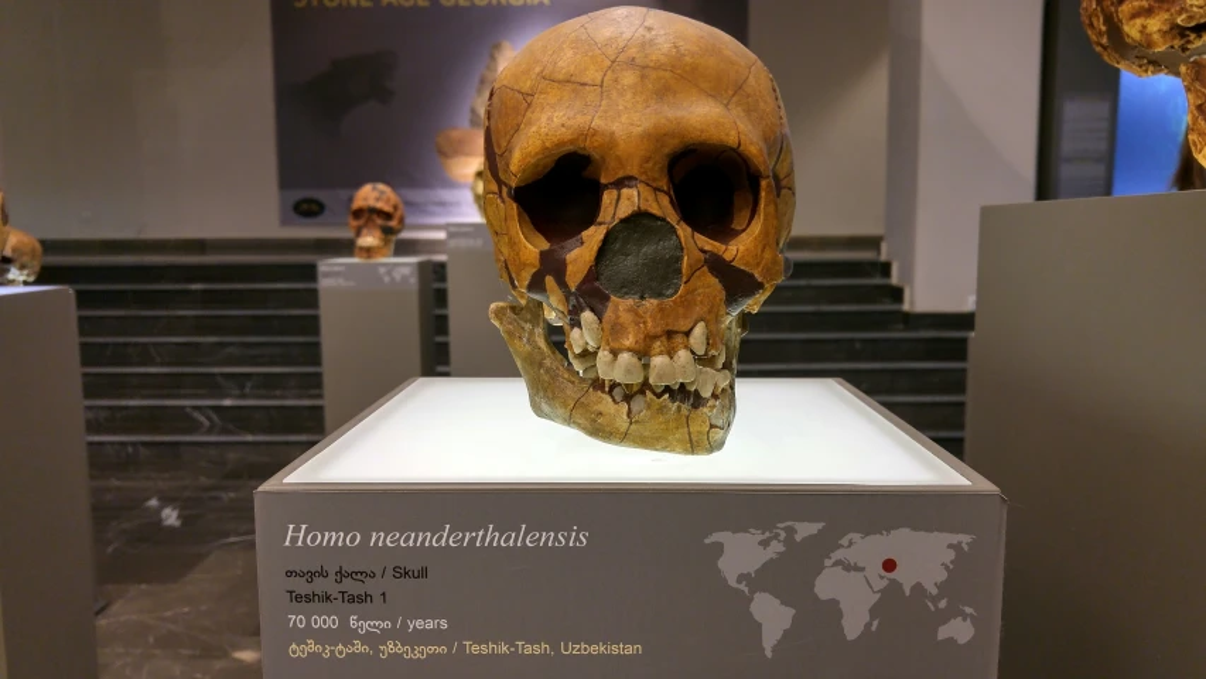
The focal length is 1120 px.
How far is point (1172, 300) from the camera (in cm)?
52.7
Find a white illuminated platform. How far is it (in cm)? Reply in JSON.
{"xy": [571, 457], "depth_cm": 52.6}
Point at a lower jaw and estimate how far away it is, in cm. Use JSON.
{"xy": [601, 396], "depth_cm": 54.9}
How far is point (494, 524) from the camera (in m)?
0.458
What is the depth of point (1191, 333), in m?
0.516
